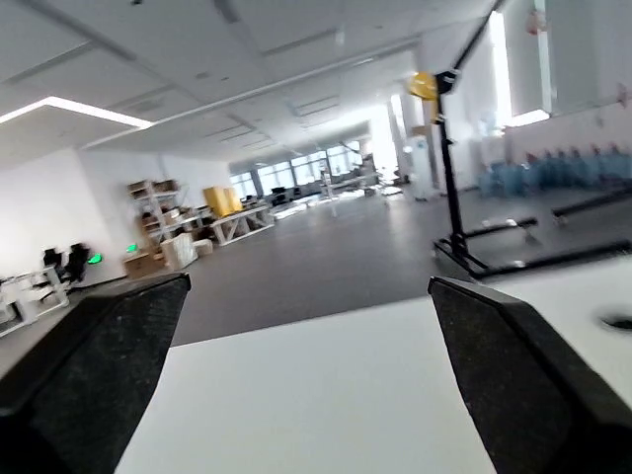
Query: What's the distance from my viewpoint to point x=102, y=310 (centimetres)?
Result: ~6.3 centimetres
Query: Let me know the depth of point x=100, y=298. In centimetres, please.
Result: ~6.8 centimetres
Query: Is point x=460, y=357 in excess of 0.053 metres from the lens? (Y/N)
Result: Y
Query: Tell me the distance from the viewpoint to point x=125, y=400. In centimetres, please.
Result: ~6.6 centimetres
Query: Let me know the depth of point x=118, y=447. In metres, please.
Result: ~0.063 metres
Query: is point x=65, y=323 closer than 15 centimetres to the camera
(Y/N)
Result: Y
